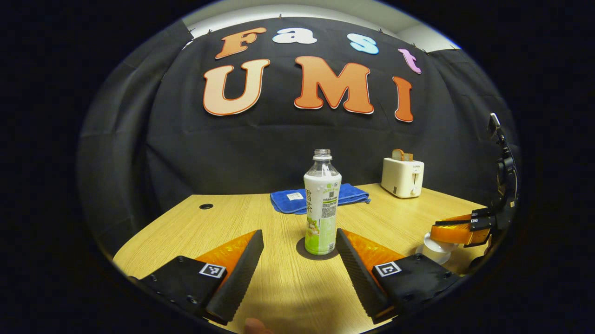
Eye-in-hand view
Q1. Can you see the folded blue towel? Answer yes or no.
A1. Yes

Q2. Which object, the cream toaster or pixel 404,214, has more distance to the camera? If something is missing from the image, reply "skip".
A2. The cream toaster

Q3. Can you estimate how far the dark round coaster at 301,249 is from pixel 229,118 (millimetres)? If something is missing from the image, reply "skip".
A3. 550 millimeters

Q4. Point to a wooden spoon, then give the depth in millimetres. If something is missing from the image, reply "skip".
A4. skip

